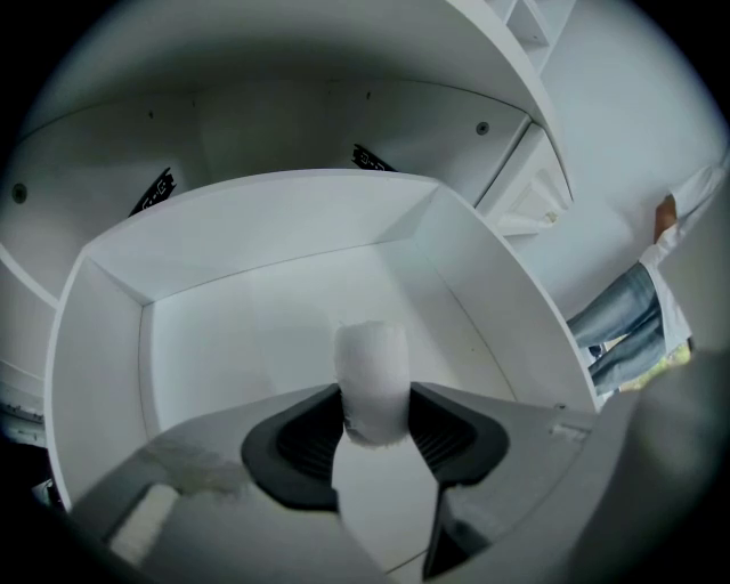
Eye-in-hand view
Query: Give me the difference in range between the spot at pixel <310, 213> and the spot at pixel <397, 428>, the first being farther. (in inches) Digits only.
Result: 0.9
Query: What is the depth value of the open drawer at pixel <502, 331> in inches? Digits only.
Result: 4.9
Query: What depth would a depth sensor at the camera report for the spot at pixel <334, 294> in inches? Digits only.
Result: 5.2
